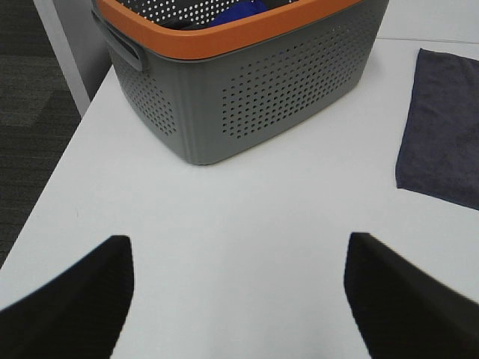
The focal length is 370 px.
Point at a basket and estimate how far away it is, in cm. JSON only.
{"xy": [217, 90], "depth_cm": 38.3}
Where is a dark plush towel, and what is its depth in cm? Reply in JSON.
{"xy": [438, 161], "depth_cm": 48.7}
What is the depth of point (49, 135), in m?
1.47
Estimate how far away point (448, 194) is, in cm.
45.1
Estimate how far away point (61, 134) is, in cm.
147.5
